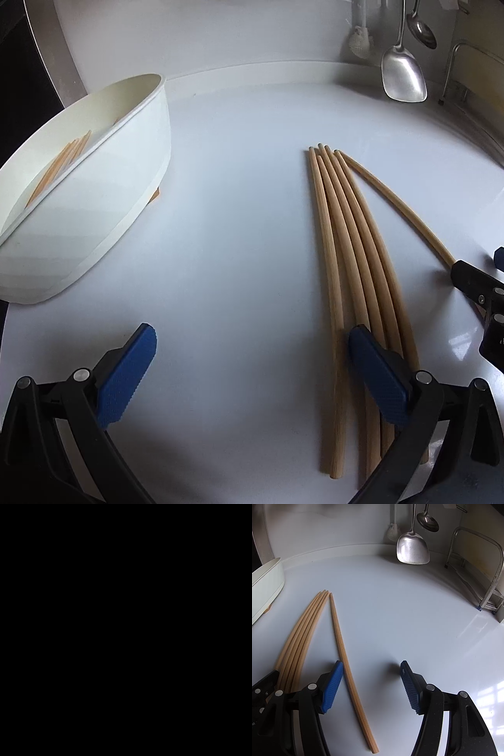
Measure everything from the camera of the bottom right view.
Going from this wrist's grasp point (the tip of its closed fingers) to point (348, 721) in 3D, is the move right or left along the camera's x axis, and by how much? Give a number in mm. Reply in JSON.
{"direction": "left", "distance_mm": 21}

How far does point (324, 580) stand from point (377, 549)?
0.209 metres

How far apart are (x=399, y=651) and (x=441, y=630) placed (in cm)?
7.7

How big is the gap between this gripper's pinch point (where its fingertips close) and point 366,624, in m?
0.061

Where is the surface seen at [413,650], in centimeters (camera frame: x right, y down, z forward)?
(4.3, 2.4, 13.8)

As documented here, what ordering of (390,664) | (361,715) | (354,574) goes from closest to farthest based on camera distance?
(361,715)
(390,664)
(354,574)

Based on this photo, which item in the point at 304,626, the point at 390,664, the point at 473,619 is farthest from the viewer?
the point at 473,619

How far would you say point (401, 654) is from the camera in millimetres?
135

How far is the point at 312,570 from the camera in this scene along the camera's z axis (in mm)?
280

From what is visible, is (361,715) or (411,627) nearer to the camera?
(361,715)

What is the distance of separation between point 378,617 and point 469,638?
0.495 ft

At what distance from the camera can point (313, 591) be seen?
21.1 cm

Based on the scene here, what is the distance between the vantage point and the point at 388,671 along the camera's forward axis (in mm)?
122

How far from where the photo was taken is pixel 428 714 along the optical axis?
5.0cm

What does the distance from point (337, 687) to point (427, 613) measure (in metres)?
0.163

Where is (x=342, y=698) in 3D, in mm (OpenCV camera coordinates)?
(-35, 69, 102)

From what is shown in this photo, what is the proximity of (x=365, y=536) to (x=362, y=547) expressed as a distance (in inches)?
1.57

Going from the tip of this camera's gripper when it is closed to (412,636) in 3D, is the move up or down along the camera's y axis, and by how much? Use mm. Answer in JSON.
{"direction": "up", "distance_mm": 34}

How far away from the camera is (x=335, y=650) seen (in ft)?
0.443

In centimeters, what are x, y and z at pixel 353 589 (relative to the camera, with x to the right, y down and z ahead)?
(-4.4, -7.6, 21.0)

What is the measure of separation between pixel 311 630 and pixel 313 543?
36.5 cm

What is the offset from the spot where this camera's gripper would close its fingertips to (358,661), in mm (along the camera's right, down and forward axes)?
(-16, -9, 1)

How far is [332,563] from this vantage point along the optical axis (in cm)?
29.9

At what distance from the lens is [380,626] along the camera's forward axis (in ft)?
0.520

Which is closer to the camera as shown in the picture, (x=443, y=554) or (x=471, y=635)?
(x=471, y=635)

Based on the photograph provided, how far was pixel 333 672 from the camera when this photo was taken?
9.4 centimetres

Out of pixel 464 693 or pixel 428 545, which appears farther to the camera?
pixel 428 545
